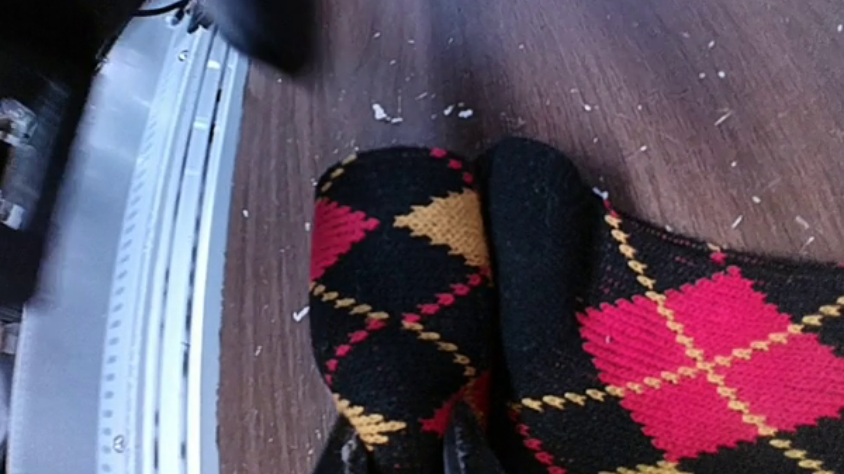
Q1. what correction lines the end effector up with the argyle sock at 401,291? horizontal and vertical
[cm] Format: JSON Positive means right and down.
A1. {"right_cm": -0.1, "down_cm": -3.4}

Q2. i need the depth for the argyle sock at 401,291
[cm] Format: JSON
A2. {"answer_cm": 8.3}

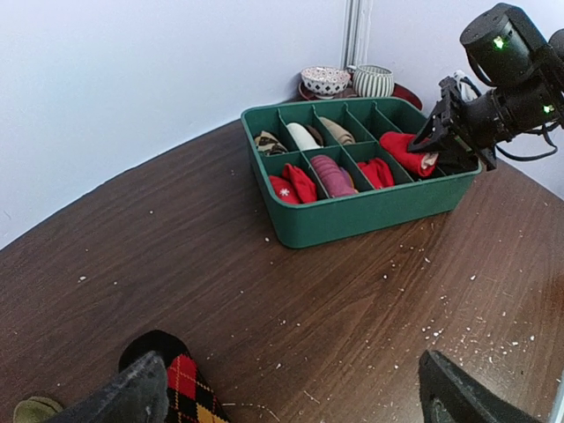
Q3. what correction lines the end effector up with the red sock at 421,163? horizontal and vertical
[cm] Format: JSON Positive means right and down.
A3. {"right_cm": 16.0, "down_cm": -0.6}

Q4. i need the depth for the red sock at 421,163
[cm] Format: JSON
A4. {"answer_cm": 34.4}

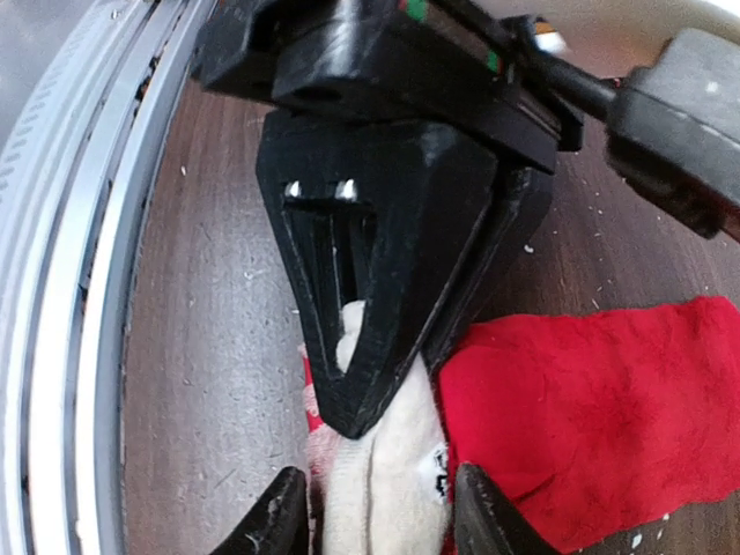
Q5. what correction lines the end effector up with the red sock at 599,419? horizontal and vertical
[cm] Format: JSON Use signs: + is right and down.
A5. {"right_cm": 6.9, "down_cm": -0.4}

Q6. i need the depth for the red sock at 599,419
[cm] Format: JSON
A6. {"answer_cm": 10.4}

